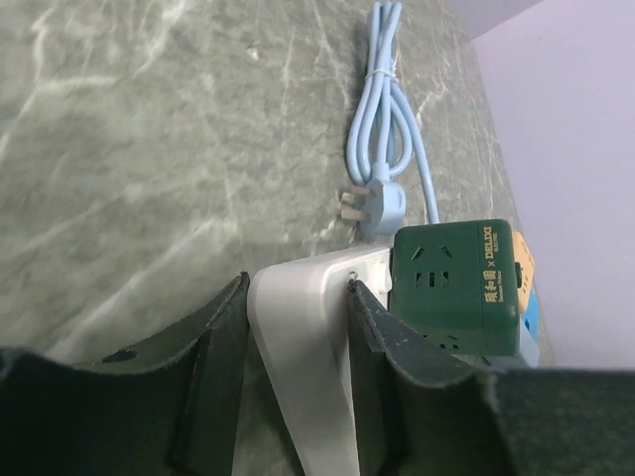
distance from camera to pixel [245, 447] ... 16 cm
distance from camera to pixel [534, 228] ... 68 cm
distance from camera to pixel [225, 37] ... 21 cm
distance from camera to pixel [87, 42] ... 15 cm
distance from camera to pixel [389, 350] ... 8 cm
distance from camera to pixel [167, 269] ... 15 cm
